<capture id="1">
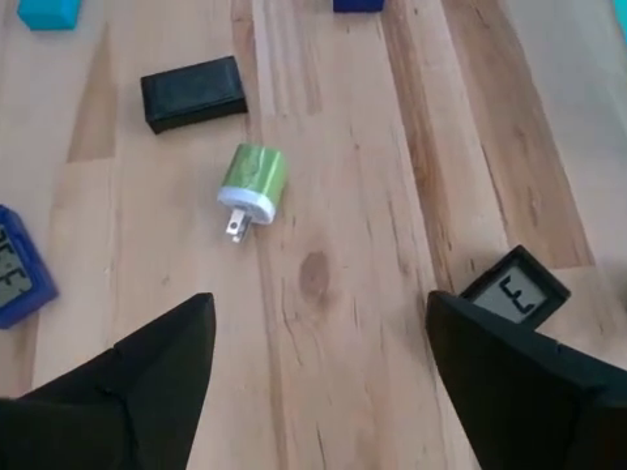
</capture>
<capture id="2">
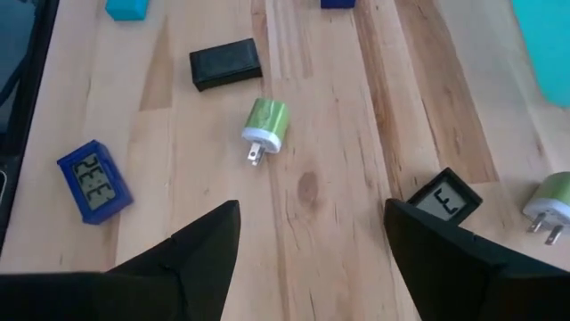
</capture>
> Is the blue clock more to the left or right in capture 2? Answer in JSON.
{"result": "left"}
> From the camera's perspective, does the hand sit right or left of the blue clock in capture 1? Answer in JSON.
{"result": "right"}
